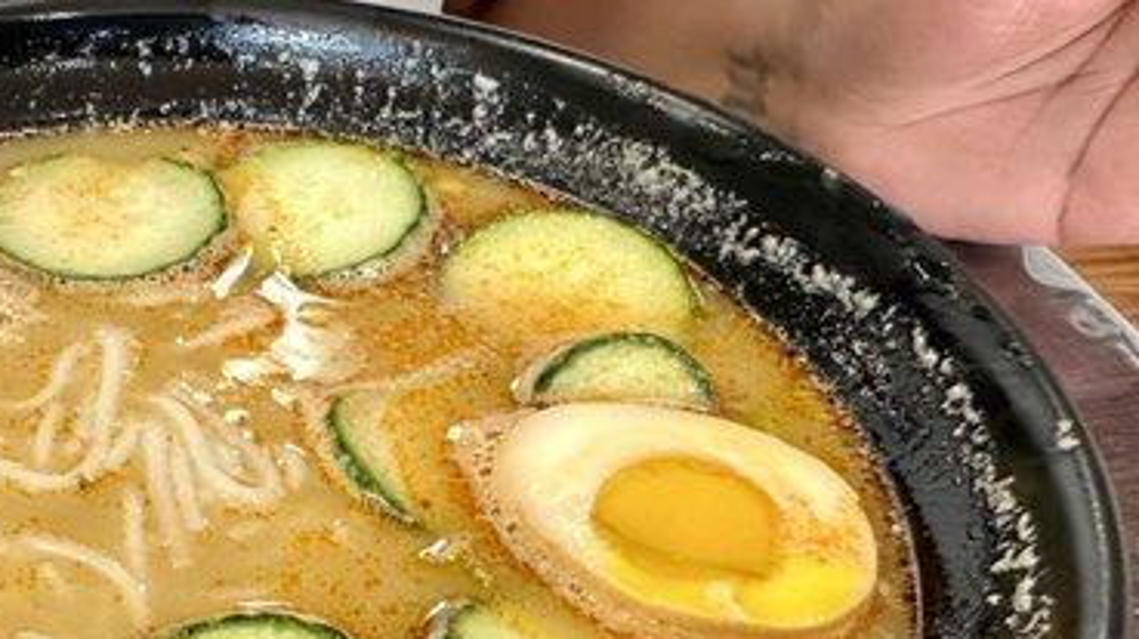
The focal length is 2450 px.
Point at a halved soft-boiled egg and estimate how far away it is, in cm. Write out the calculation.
Pixel: (677, 523)
Edge pixels: (458, 455), (871, 588)
Span in the image = √((871 − 458)² + (588 − 455)²) = 434 px
Physical span ≈ 5.8 cm
Distance = focal length × physical span / span in the image = 2450 × 5.8 / 434 = 32.7 cm
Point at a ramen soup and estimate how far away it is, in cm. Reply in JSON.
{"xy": [189, 588], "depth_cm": 32.2}
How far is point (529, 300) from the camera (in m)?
0.36
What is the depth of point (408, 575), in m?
0.33
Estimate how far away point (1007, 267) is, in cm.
44.6
